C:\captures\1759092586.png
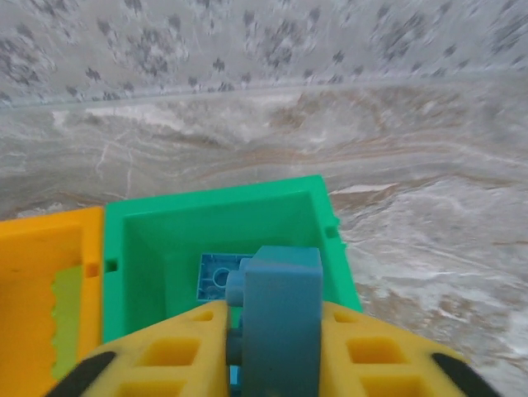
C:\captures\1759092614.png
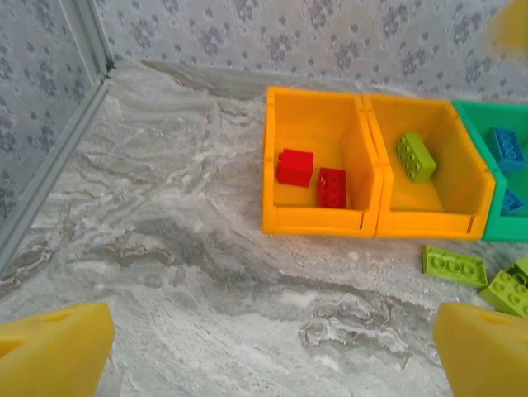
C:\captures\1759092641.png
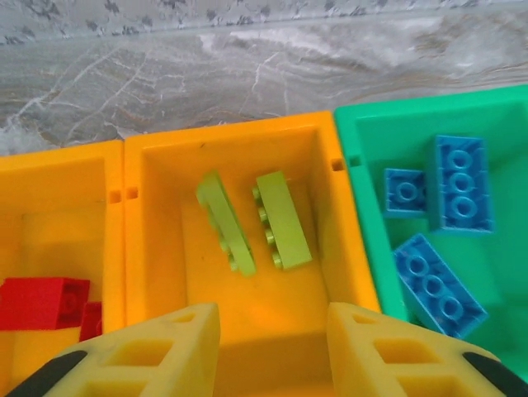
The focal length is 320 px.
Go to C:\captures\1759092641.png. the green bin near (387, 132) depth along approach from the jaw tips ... 5.1 inches.
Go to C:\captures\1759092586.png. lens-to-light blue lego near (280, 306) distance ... 3.1 inches.
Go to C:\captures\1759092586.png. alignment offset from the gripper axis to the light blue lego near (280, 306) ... Right 0.1 inches, up 0.5 inches.
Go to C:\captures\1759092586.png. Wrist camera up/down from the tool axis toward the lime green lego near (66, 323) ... Down.
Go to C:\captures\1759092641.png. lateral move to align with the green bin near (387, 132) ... Right 2.8 inches.
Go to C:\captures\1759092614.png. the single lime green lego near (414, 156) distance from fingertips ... 15.2 inches.
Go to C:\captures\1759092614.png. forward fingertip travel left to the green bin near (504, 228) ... 9.3 inches.
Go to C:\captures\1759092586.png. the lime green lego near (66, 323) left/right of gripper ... Left.
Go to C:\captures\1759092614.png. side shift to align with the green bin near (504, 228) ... Right 9.9 inches.
